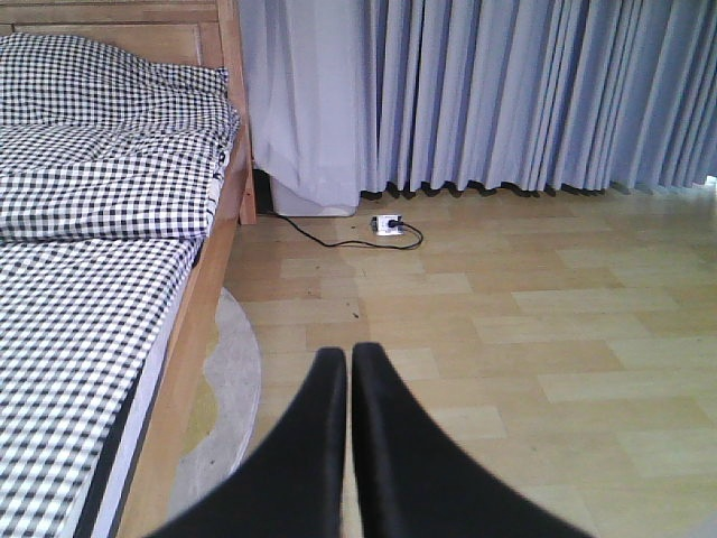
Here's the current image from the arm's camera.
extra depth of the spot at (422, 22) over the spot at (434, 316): 36 cm
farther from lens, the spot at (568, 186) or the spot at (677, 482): the spot at (568, 186)
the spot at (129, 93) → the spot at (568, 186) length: 185 cm
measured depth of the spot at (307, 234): 212 cm
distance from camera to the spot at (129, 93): 167 cm
